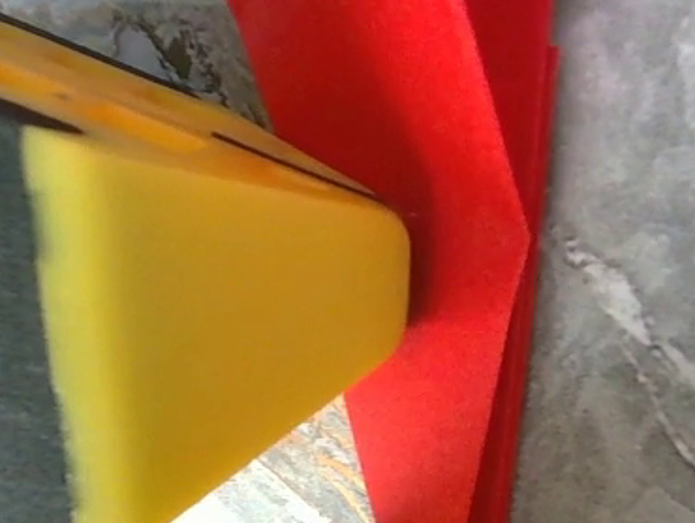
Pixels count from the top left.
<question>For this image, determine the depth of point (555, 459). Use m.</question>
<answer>0.076 meters</answer>
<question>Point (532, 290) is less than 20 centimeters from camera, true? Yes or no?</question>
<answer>yes</answer>
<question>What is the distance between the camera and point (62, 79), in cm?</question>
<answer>6.7 centimeters</answer>
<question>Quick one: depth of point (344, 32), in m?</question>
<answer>0.081 meters</answer>
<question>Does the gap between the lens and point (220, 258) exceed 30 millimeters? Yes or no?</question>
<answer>yes</answer>
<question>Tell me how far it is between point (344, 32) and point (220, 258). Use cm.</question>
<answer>3.4 centimeters</answer>
